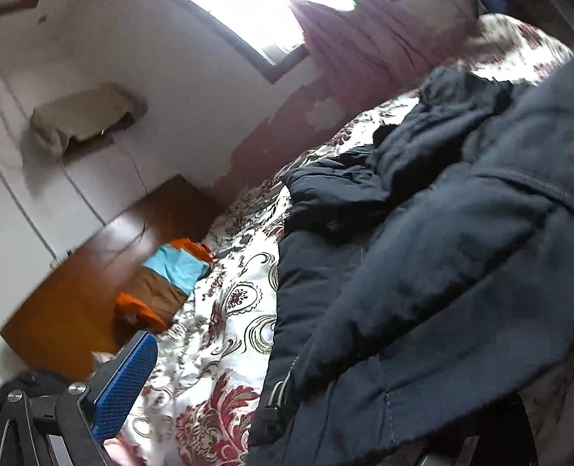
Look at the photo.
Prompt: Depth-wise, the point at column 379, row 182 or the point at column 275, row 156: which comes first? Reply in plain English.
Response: In this photo, of the point at column 379, row 182 and the point at column 275, row 156, the one closer to the camera is the point at column 379, row 182.

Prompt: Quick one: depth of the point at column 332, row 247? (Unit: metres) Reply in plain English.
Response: The z-distance from the camera to the point at column 332, row 247 is 0.327 meters.

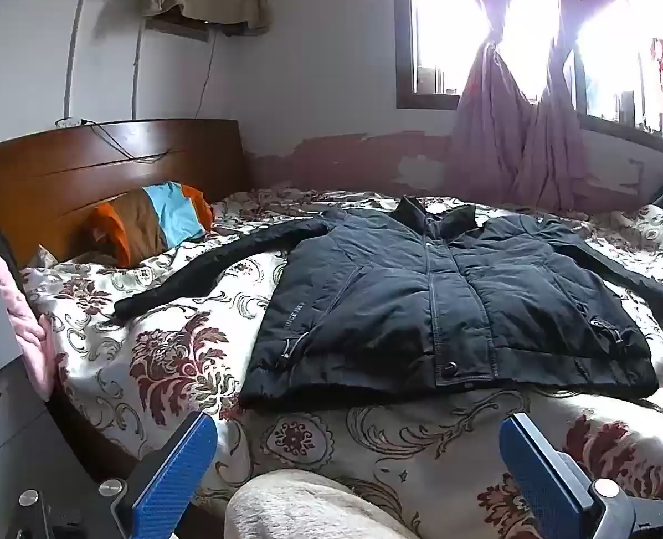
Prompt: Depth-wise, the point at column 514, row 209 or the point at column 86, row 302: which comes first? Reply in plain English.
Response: In this photo, of the point at column 514, row 209 and the point at column 86, row 302, the one closer to the camera is the point at column 86, row 302.

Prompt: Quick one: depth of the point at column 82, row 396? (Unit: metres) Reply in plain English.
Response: The z-distance from the camera to the point at column 82, row 396 is 0.387 meters.

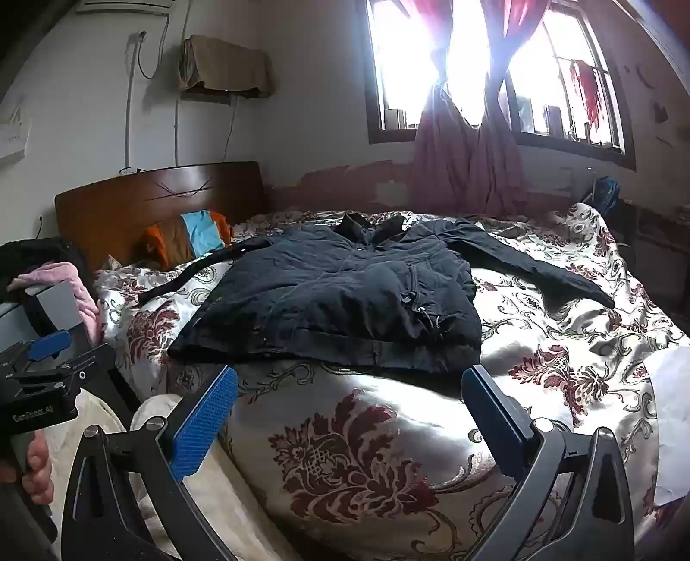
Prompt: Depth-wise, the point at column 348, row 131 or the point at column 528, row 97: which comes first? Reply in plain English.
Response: In this photo, of the point at column 348, row 131 and the point at column 528, row 97, the one closer to the camera is the point at column 528, row 97.

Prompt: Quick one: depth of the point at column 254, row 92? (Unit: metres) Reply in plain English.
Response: The z-distance from the camera to the point at column 254, row 92 is 1.479 meters.

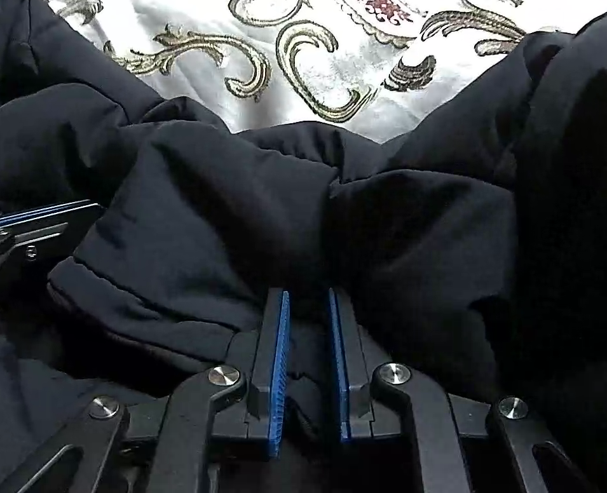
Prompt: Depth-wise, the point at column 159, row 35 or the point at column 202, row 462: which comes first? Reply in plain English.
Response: In this photo, of the point at column 159, row 35 and the point at column 202, row 462, the one closer to the camera is the point at column 202, row 462.

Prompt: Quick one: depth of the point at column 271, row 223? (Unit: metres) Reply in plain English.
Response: The z-distance from the camera to the point at column 271, row 223 is 0.123 meters.

